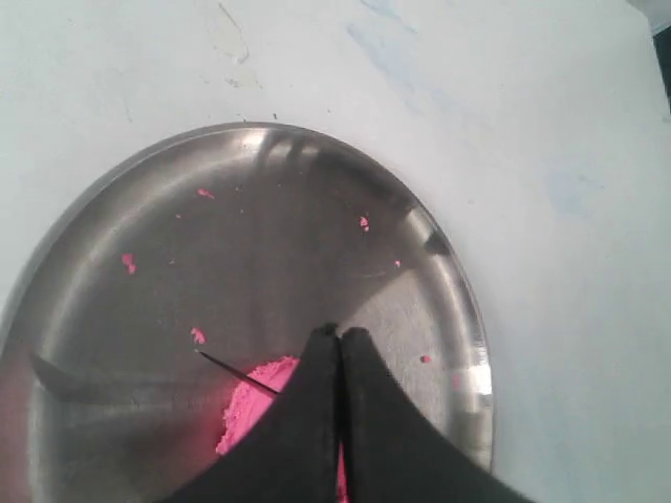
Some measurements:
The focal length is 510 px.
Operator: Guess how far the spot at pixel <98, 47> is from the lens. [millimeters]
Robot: 237
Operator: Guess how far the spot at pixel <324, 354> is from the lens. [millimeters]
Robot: 100
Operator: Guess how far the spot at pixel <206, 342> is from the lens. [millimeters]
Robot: 229
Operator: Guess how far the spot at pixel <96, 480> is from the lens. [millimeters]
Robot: 190
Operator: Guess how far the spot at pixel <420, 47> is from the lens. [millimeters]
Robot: 391
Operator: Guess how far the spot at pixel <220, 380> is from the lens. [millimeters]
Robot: 229
